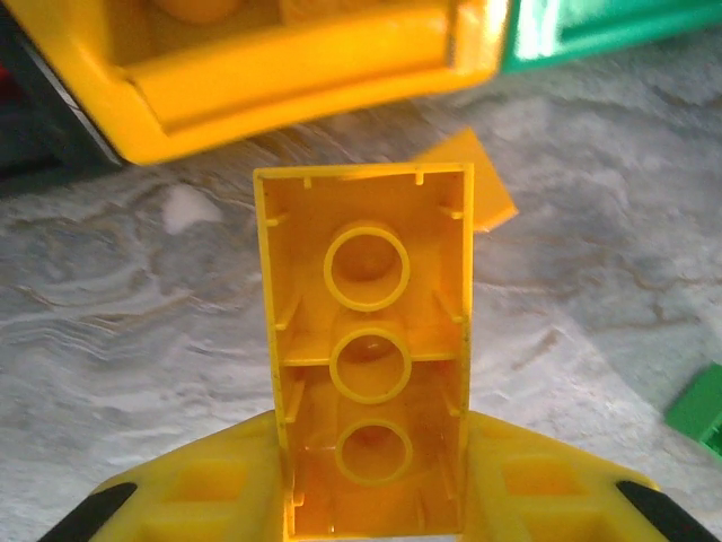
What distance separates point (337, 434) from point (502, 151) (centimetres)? 13.3 centimetres
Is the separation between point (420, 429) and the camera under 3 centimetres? No
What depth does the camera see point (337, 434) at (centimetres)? 8.2 centimetres
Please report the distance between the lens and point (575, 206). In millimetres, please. 176 millimetres
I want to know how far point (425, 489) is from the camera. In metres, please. 0.084 metres
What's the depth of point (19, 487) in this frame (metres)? 0.174 metres
